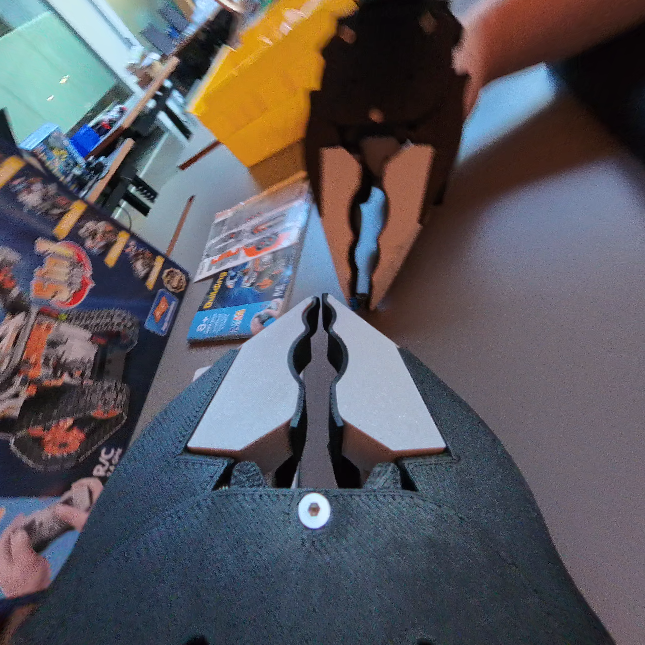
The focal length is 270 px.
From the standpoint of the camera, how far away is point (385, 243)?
0.559 ft

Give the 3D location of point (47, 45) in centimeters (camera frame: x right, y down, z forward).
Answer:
(-383.7, -386.9, 377.6)

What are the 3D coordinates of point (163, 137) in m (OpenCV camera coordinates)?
(-2.890, -3.361, 4.927)

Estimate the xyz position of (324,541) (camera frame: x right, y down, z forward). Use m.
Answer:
(0.000, 0.037, 0.046)

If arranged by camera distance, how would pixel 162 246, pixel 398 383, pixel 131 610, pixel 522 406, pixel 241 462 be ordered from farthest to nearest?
1. pixel 162 246
2. pixel 522 406
3. pixel 398 383
4. pixel 241 462
5. pixel 131 610

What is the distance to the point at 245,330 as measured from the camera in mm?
251

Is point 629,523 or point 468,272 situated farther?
point 468,272

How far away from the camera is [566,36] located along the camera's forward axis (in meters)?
0.18

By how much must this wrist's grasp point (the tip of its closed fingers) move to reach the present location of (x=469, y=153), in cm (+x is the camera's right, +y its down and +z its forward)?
(12.3, -12.6, 7.3)

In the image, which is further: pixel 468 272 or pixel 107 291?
pixel 107 291

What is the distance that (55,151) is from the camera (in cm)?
163.4

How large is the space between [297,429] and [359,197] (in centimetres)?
15.6

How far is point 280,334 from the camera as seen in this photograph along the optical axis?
10.3 centimetres

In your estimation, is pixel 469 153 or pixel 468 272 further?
pixel 469 153

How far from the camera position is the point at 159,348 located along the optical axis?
309 mm

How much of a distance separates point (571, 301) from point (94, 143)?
284.7 cm

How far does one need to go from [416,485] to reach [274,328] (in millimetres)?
71

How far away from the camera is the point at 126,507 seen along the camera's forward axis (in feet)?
0.18

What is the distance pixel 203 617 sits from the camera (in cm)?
3.9

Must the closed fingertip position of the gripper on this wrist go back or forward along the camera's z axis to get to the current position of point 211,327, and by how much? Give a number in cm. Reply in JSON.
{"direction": "forward", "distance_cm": 12.8}

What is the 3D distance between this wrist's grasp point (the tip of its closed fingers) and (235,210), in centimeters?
30.9

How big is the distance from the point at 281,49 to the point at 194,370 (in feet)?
1.21

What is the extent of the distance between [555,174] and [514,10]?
105 mm

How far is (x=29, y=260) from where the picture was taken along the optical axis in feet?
0.73

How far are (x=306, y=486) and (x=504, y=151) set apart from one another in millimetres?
279

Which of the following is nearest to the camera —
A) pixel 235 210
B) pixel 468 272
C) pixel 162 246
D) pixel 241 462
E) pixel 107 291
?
pixel 241 462

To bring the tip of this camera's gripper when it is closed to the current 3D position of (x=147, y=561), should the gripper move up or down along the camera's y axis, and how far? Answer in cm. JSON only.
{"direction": "down", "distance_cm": 5.3}
